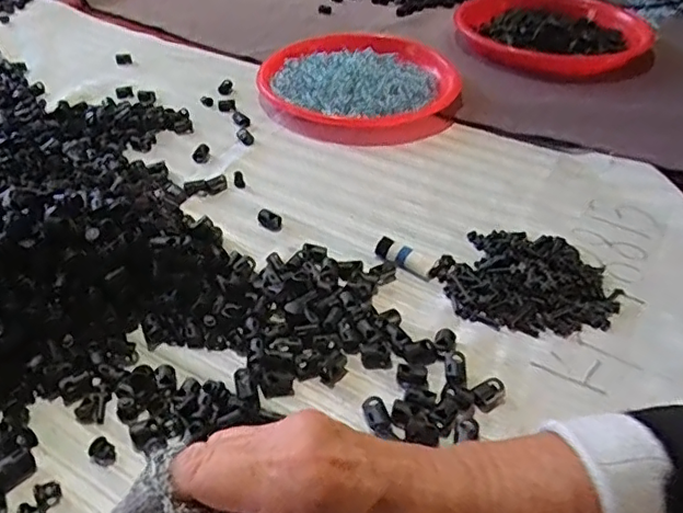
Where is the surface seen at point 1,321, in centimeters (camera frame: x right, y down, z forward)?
(-22.0, 4.2, 38.1)

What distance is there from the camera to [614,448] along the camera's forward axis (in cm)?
24.4

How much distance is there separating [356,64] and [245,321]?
39.9 centimetres

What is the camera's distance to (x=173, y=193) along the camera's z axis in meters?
0.537

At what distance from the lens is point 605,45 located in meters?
0.730

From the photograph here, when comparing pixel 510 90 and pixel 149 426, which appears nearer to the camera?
pixel 149 426

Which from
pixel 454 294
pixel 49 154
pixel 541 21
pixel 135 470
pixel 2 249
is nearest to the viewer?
pixel 135 470

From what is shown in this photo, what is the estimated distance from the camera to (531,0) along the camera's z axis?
2.579 ft

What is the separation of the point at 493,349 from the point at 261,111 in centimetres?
38.5

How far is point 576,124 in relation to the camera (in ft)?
1.997

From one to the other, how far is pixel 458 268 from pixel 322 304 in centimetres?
11.4

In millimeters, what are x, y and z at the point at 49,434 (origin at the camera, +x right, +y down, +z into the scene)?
(-177, 108, 358)

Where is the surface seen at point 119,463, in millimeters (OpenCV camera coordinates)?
(-129, 120, 347)

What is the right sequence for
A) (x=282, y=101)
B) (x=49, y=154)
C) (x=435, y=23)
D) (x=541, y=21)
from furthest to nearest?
(x=435, y=23)
(x=541, y=21)
(x=282, y=101)
(x=49, y=154)

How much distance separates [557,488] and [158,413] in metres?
0.236

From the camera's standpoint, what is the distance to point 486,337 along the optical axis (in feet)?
1.413

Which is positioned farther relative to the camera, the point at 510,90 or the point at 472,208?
the point at 510,90

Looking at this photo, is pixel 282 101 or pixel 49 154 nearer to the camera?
pixel 49 154

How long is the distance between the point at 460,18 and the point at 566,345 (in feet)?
1.727

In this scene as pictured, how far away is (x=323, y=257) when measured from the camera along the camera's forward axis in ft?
1.577

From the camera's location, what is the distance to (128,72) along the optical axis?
0.727 metres

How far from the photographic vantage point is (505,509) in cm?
22.8

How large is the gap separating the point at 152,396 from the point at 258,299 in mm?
101
